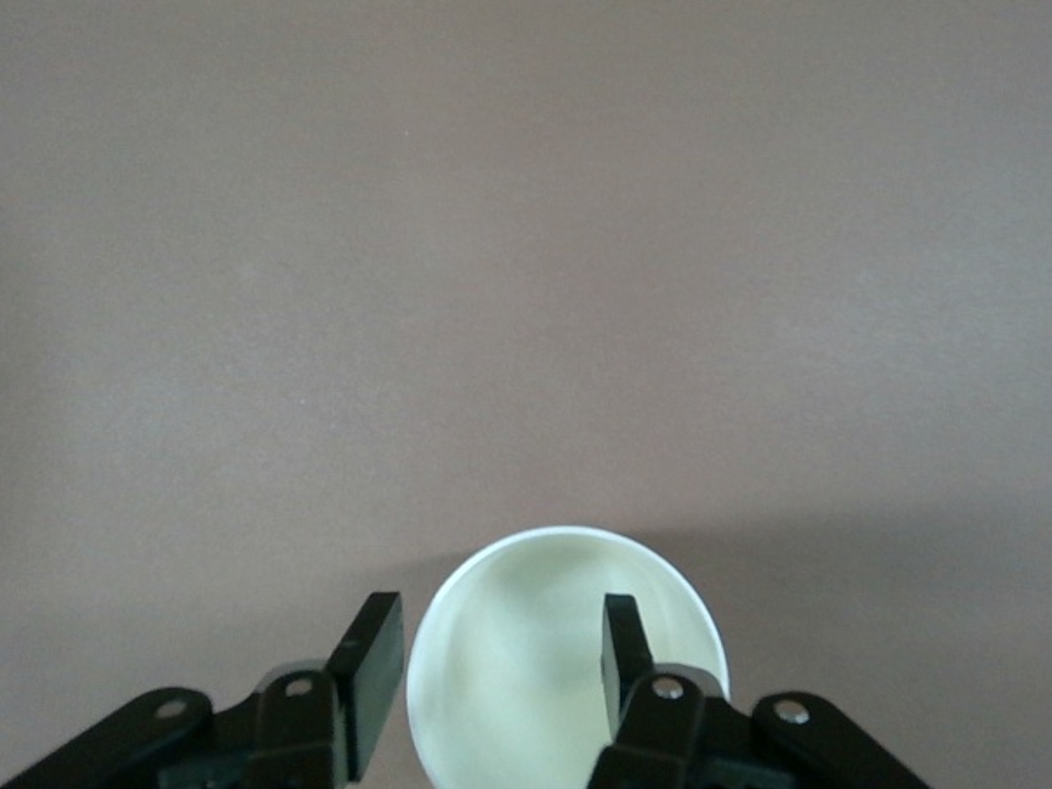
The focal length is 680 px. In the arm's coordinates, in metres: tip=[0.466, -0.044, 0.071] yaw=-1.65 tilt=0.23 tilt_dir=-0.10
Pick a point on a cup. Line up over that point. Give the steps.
Cup: pixel (507, 699)
Spot straight below the gripper: (510, 614)
Gap right in the picture ≈ 0.000 m
Gap up in the picture ≈ -0.022 m
Picture right, in the arm's axes = (cos(yaw), sin(yaw)) = (cos(-1.65), sin(-1.65)) = (-0.079, -0.997)
Picture up, in the arm's axes = (-sin(yaw), cos(yaw)) = (0.997, -0.079)
Move = gap right · picture right + gap up · picture up = 0.000 · (-0.079, -0.997) + (-0.022) · (0.997, -0.079) = (-0.022, 0.002) m
Target = tip + move = (0.466, -0.044) + (-0.022, 0.002) = (0.444, -0.042) m
Length of the move = √((-0.022)² + 0.002²) = 0.022 m
Lined up already (within 0.02 m)? 0.022 ≥ 0.02, so no
